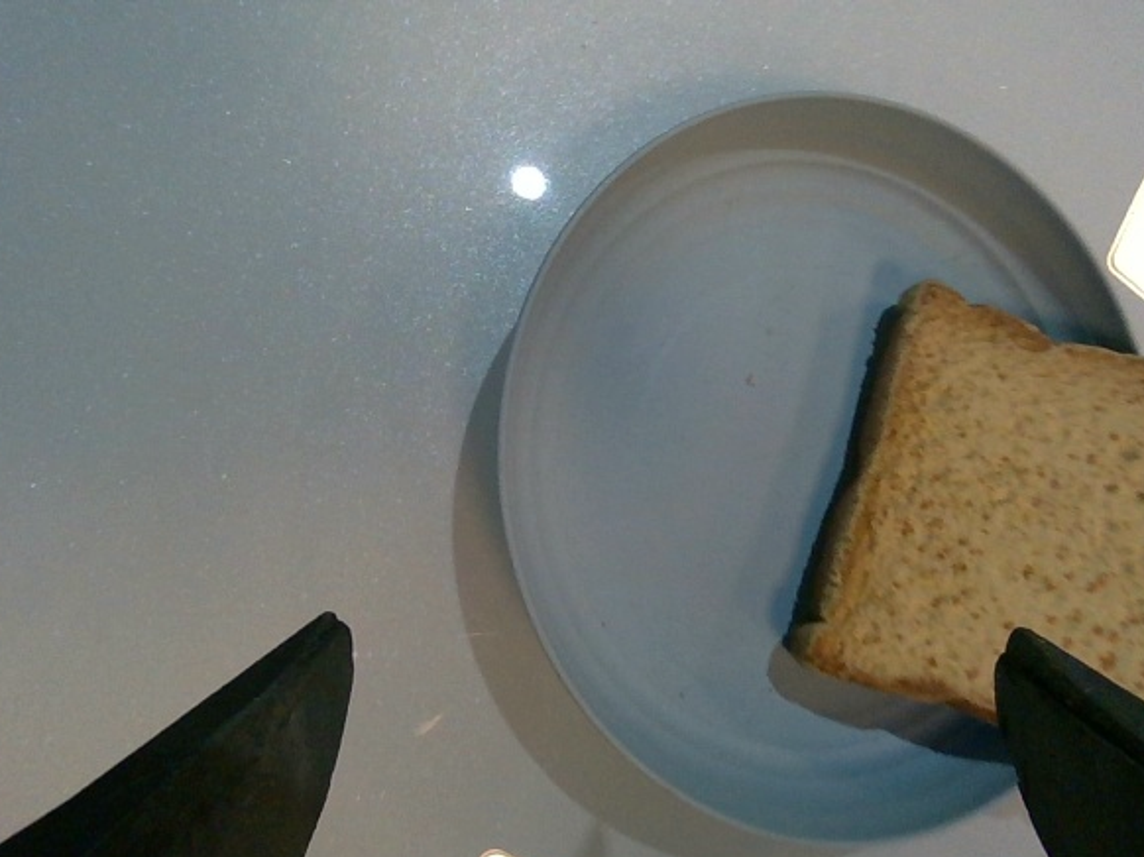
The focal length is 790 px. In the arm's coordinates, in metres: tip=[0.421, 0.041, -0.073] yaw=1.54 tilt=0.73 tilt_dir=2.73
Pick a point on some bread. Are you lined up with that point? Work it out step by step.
Bread: pixel (1038, 486)
Going straight down, the gripper lands at: (493, 621)
Gap right in the image: about 0.134 m
Gap up in the image: about 0.037 m
Image right, in the arm's axes = (cos(yaw), sin(yaw)) = (cos(1.54), sin(1.54)) = (0.031, 1.000)
Image up, in the arm's axes = (-sin(yaw), cos(yaw)) = (-1.000, 0.031)
Move = gap right * image right + gap up * image up = 0.134 * (0.031, 1.000) + 0.037 * (-1.000, 0.031) = (-0.033, 0.135) m
New position = tip + move = (0.421, 0.041) + (-0.033, 0.135) = (0.388, 0.176) m
Length of the move = sqrt((-0.033)^2 + 0.135^2) = 0.139 m
Lined up (within 0.02 m)? 0.139 >= 0.02, so no
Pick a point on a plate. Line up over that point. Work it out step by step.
Plate: pixel (706, 303)
Going straight down, the gripper lands at: (493, 621)
Gap right in the image: about 0.052 m
Gap up in the image: about 0.088 m
Image right, in the arm's axes = (cos(yaw), sin(yaw)) = (cos(1.54), sin(1.54)) = (0.031, 1.000)
Image up, in the arm's axes = (-sin(yaw), cos(yaw)) = (-1.000, 0.031)
Move = gap right * image right + gap up * image up = 0.052 * (0.031, 1.000) + 0.088 * (-1.000, 0.031) = (-0.086, 0.055) m
New position = tip + move = (0.421, 0.041) + (-0.086, 0.055) = (0.335, 0.096) m
Length of the move = sqrt((-0.086)^2 + 0.055^2) = 0.102 m
Lined up before moving (within 0.02 m)? 0.102 >= 0.02, so no
